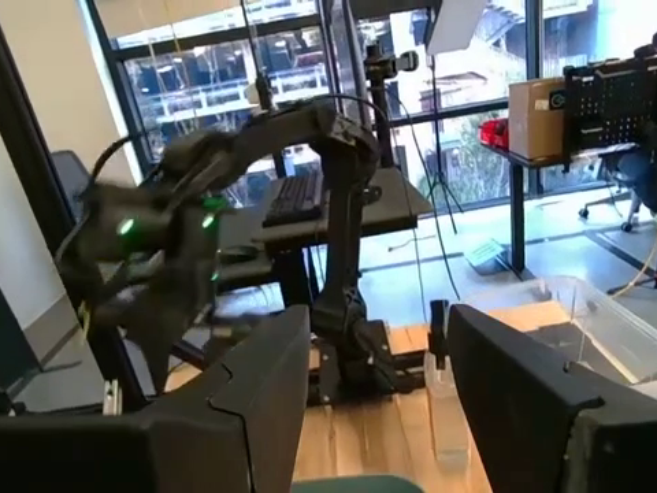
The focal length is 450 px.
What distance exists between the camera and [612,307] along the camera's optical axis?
56.3 cm

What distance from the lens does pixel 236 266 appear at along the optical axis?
1.161 metres

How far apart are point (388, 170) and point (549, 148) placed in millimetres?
1162

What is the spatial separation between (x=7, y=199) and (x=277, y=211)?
272.0 cm

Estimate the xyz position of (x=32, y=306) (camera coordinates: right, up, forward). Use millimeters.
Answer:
(-2067, -416, 3142)

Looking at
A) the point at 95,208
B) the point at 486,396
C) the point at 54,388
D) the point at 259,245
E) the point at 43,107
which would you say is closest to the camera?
the point at 486,396

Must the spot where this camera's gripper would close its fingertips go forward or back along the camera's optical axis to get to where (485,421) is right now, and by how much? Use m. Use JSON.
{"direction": "back", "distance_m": 0.024}

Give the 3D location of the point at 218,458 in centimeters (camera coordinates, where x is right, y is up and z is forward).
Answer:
(-1.2, -2.3, 4.9)

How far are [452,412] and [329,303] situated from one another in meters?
0.238

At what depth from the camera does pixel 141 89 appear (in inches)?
133.65

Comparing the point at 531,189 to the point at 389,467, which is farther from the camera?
the point at 531,189

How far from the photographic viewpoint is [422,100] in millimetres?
3409

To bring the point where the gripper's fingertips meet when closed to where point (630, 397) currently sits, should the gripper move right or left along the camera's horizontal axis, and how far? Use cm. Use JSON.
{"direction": "right", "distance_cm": 2.9}

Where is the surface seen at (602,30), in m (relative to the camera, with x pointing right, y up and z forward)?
(2.043, 1.605, 3.197)

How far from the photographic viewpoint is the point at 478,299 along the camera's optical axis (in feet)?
2.196

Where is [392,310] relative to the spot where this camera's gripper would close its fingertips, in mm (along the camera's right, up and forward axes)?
(360, -354, 2477)

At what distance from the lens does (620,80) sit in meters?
1.950

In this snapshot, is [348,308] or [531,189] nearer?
[348,308]

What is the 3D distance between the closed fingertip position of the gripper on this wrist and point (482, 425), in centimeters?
3.3

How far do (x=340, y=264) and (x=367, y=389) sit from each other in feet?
0.677

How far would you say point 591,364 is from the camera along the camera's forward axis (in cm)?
65.3

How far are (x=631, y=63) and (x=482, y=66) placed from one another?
1486mm

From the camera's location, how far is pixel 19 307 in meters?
3.026

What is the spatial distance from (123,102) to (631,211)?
3.675 meters

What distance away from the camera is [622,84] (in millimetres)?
1958

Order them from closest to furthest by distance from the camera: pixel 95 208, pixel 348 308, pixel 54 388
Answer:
pixel 95 208 → pixel 348 308 → pixel 54 388
